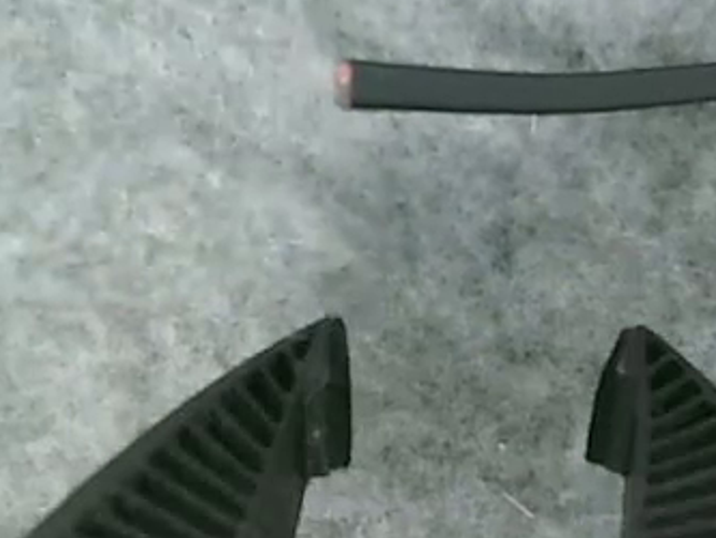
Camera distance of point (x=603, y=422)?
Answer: 118 millimetres
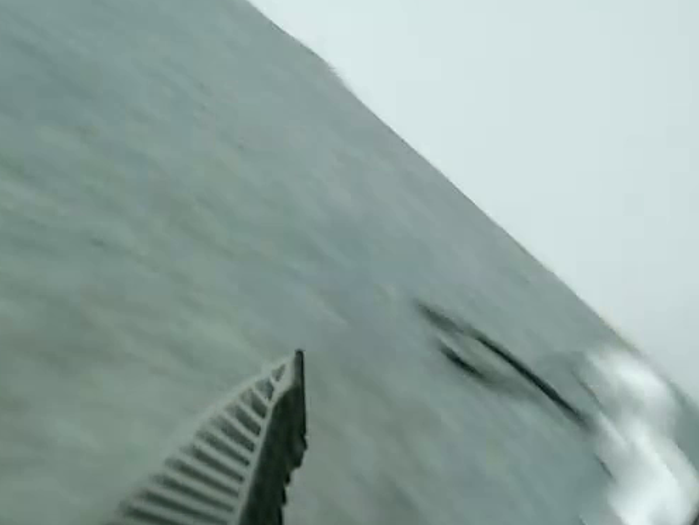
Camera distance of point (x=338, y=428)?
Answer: 255 millimetres
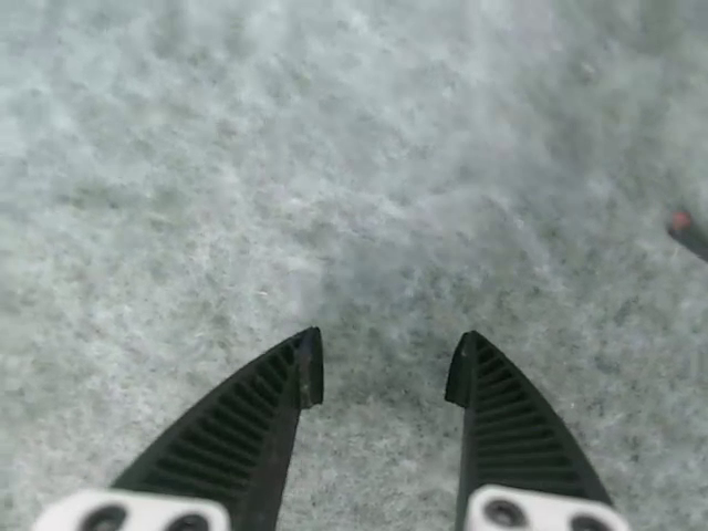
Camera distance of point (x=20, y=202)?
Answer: 112 millimetres
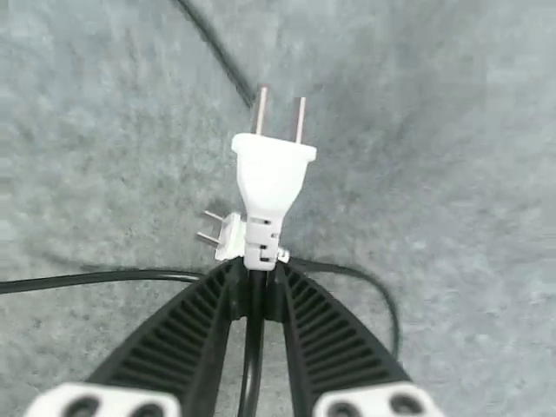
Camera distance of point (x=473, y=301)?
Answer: 257 millimetres
